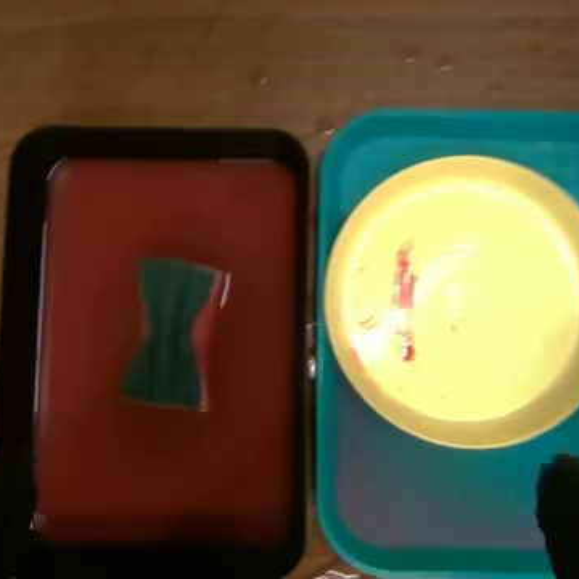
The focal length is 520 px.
Operator: Moving the green sponge away from the photo's centre by pulling: which side is the puller on, left or right?
Robot: left
Operator: Is the green sponge closest to the left or right edge of the photo?
Robot: left
